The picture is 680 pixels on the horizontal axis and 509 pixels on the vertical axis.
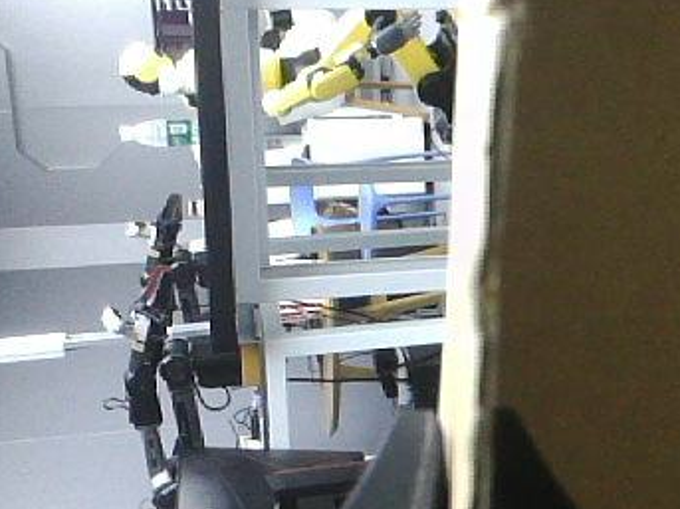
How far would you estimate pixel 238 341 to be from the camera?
7.065 ft

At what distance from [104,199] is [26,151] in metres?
0.455

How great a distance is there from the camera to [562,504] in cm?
9.1

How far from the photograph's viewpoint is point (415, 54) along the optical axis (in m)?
3.564

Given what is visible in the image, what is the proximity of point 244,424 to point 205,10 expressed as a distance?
1120 mm

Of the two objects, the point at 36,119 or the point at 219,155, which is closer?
the point at 219,155

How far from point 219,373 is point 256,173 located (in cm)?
49.4

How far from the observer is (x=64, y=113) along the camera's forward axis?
5.330 m

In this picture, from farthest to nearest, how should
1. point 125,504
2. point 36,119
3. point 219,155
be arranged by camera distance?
point 36,119, point 125,504, point 219,155

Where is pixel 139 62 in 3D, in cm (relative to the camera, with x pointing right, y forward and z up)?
(-58.4, 296.5, 56.9)

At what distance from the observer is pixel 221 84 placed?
1.824 m

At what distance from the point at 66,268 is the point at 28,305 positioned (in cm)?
39.9

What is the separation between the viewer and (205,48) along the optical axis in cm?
177.7

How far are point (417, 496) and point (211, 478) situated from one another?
6.461ft

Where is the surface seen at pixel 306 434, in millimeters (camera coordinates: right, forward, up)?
(-120, 3697, -669)

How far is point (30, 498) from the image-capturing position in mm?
3879

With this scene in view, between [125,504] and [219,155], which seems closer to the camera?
[219,155]

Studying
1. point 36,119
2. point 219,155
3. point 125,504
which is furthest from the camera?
point 36,119

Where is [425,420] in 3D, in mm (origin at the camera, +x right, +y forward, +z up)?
(10, 112, -19)

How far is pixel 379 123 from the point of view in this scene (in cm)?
434.4

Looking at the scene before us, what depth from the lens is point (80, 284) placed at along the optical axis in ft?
17.719

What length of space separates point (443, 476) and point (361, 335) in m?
2.121
